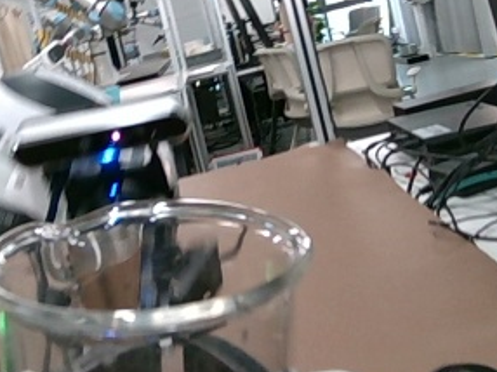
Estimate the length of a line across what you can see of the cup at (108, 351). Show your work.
Actual size ≈ 4.3 cm
Endpoints: (2, 351), (287, 351)
Size in pixels = 287 - 2 = 285 px
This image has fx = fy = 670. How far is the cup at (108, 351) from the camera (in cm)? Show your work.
Depth = focal length * actual size / size in pixels = 670 * 4.3 / 285 = 10.1 cm
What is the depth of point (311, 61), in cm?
149.1
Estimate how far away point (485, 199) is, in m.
0.936
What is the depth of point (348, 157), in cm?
133.1
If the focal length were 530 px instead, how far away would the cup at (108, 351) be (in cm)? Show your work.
Depth = focal length * actual size / size in pixels = 530 * 4.3 / 285 = 8.0 cm
